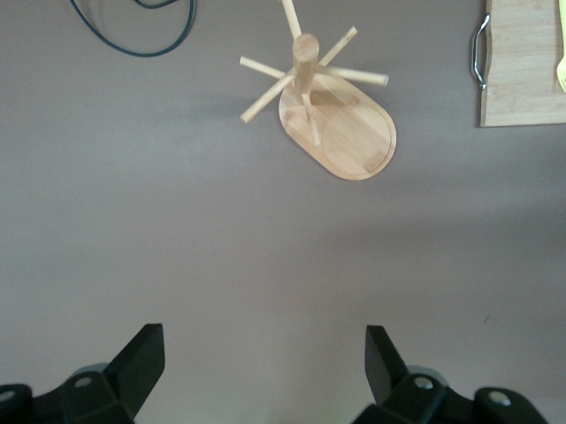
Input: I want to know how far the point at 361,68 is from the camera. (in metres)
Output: 0.580 m or so.
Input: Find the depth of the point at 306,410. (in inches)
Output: The camera is 27.4 in from the point at 306,410.
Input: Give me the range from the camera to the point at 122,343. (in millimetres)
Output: Approximately 682 mm.
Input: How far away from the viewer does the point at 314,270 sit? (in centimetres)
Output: Maybe 64.4 cm.
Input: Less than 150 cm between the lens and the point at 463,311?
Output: Yep.
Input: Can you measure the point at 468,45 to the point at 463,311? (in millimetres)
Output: My estimate is 476 mm.
